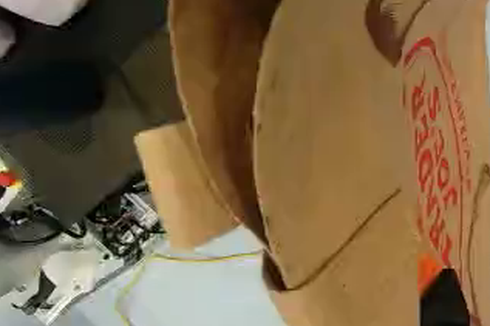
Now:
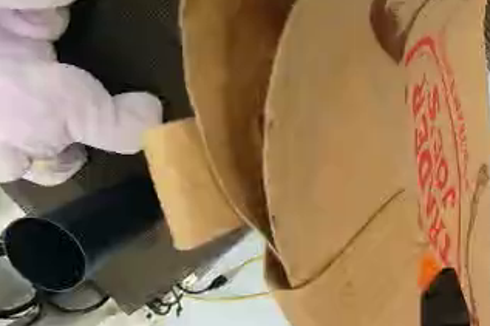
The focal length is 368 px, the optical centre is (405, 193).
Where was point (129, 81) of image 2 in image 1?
out of view
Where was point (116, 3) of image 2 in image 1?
out of view
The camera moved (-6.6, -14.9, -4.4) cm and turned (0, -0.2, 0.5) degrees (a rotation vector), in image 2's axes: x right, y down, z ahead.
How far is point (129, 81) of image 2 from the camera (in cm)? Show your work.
Same point in image 1: out of view, so can't triangulate
Depth ≈ 49.4 cm
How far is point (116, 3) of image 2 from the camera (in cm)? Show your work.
Same point in image 1: out of view, so can't triangulate
Depth ≈ 46.2 cm
